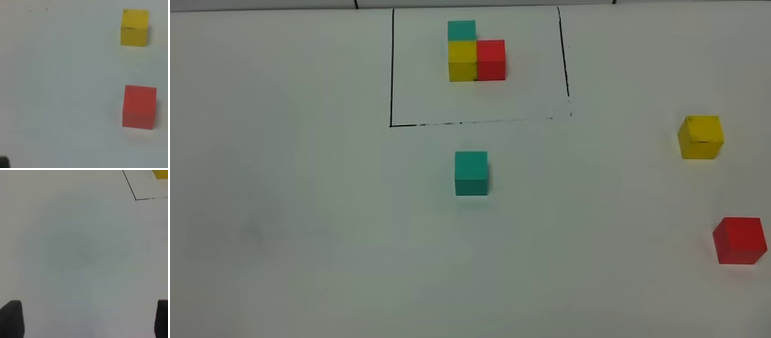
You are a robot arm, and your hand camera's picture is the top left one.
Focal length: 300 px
| sideways offset of the yellow cube seen at (134, 27) from fingertips | Right by 5.3 centimetres |
| the red cube seen at (139, 107) distance along gripper axis | 23.3 centimetres |
| the red cube seen at (139, 107) L-R distance from jaws | Right by 4.7 centimetres |
